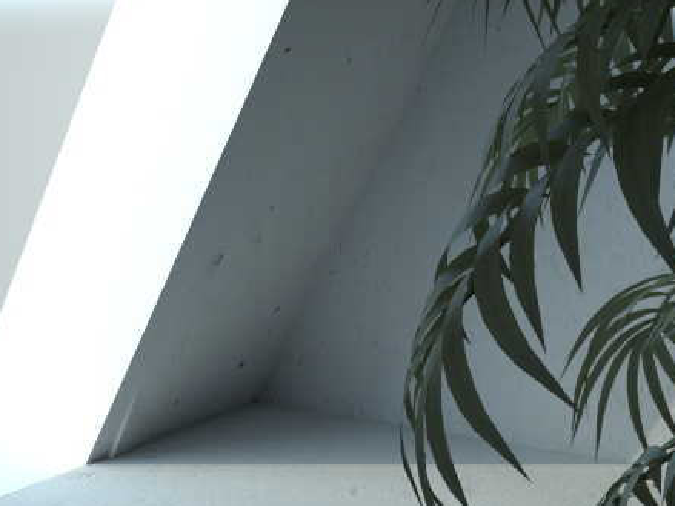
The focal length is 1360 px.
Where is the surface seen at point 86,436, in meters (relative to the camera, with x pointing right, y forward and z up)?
(-0.45, 2.56, -0.33)

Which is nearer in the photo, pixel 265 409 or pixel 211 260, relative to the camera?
pixel 211 260

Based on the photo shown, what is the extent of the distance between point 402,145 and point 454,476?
1.92 metres

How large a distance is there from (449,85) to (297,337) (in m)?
0.66

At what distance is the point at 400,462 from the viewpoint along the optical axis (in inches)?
95.5

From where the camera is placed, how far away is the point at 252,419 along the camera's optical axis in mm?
2771

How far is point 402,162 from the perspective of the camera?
2.52 metres

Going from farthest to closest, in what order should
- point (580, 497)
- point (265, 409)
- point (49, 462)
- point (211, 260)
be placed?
point (265, 409) → point (49, 462) → point (211, 260) → point (580, 497)

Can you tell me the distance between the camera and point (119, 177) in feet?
7.79

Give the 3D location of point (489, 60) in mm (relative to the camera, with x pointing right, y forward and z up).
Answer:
(265, 2347, 334)

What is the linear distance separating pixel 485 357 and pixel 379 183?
0.38m

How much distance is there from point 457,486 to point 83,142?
1900mm

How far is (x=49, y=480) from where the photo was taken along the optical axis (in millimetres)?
2510

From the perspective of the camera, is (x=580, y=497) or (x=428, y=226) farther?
(x=428, y=226)

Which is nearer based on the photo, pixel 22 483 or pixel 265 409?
pixel 22 483

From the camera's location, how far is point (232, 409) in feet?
9.35

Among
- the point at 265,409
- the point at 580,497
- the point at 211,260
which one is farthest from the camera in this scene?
the point at 265,409

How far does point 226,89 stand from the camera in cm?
216

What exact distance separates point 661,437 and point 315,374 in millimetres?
778

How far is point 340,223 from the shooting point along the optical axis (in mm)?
2626

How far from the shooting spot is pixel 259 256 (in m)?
2.50

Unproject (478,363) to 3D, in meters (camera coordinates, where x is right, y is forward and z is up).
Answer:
(0.26, 2.48, -0.20)

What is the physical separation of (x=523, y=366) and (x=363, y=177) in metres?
1.97
